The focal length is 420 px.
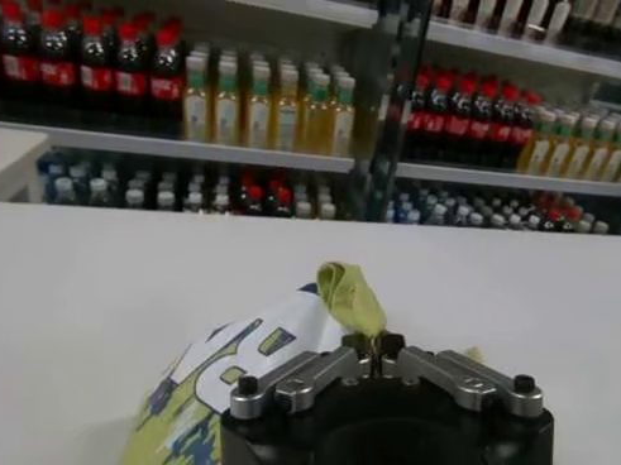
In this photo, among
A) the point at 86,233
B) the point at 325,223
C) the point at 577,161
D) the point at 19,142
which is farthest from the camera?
the point at 577,161

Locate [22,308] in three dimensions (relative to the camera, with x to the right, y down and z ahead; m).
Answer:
(-0.250, 0.067, 0.383)

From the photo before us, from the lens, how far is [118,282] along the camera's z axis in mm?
429

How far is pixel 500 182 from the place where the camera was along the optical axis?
120.2 centimetres

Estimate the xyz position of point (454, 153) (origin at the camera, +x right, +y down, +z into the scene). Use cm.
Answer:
(41.7, -22.8, 117.3)

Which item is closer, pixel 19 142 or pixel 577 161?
pixel 19 142

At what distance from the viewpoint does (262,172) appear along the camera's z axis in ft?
4.022

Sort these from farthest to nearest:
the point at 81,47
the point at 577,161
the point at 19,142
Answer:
the point at 577,161 > the point at 81,47 > the point at 19,142

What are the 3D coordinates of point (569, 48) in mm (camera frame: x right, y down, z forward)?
(713, -506, 1087)

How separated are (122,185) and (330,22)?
2.465 feet

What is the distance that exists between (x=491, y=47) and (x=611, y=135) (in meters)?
0.542

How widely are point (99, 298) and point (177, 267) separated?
0.083 metres

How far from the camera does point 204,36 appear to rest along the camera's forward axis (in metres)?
1.206

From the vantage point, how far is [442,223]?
1245 mm

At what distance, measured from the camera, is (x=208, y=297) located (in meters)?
0.427

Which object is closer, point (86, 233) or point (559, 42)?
point (86, 233)

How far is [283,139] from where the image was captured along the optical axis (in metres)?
1.069

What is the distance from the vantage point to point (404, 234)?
60.5 cm

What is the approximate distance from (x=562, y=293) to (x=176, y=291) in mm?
479

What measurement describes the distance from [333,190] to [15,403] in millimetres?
1073

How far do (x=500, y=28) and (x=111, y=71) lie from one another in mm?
950

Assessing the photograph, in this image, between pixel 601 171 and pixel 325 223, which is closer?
pixel 325 223

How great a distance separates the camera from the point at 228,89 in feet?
3.288
